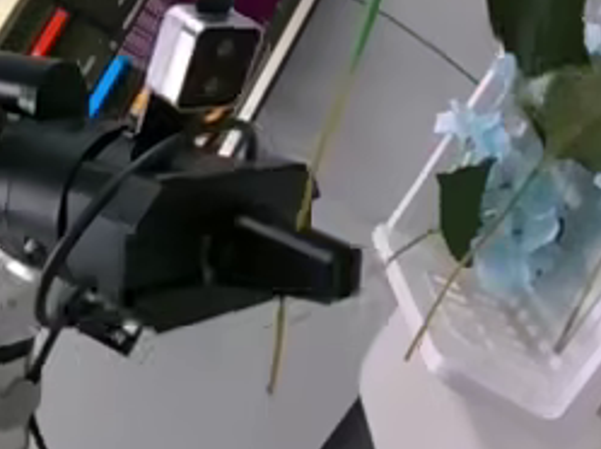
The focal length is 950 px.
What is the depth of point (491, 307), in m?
0.789
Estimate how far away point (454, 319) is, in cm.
72.8
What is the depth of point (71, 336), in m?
2.622
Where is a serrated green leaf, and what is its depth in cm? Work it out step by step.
Pixel: (462, 199)
Opposite edges: (449, 251), (466, 168)
Size in the image = √((466 − 449)² + (251 − 168)²) = 85 px
Physical size ≈ 6.7 cm
Distance = focal length × physical size ÷ size in the image = 950 × 6.7 ÷ 85 = 74.9 cm
